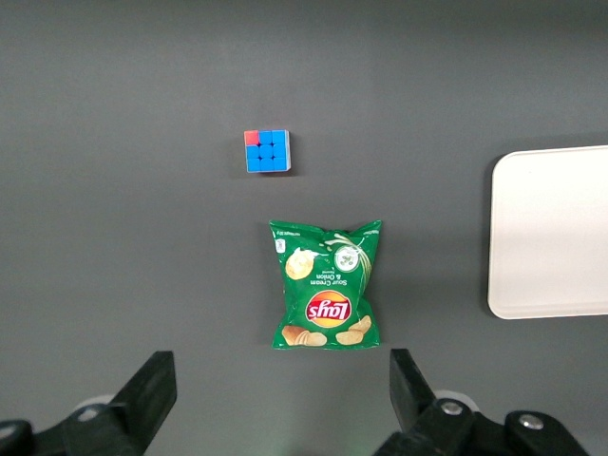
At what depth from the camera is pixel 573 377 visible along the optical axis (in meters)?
0.616

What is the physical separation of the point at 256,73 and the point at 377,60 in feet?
0.567

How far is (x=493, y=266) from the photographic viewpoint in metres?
0.571

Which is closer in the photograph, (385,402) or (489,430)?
(489,430)

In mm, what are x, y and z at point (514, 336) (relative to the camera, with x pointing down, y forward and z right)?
(170, 601, 341)

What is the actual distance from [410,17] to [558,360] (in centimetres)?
58.8

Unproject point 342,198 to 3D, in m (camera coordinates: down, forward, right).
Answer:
(-0.053, 0.560, 0.054)

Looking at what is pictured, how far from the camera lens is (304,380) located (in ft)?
2.050

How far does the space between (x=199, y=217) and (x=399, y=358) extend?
0.487m

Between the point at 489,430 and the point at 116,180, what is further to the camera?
the point at 116,180

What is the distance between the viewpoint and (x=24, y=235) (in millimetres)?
579

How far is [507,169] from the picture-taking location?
53.9 centimetres

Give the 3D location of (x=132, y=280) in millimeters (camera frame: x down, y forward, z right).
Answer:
(77, 592, -281)

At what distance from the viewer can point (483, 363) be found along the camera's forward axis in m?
0.613

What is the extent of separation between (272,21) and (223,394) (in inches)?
23.40

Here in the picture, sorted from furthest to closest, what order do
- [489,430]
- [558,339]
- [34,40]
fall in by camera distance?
[558,339], [34,40], [489,430]

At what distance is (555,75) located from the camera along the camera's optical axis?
20.39 inches

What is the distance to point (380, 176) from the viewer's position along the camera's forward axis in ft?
1.809

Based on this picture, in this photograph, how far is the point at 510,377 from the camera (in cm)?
61.7

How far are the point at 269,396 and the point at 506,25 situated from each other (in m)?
0.675

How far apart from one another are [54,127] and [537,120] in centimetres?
70.8

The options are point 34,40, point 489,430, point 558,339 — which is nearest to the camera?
point 489,430
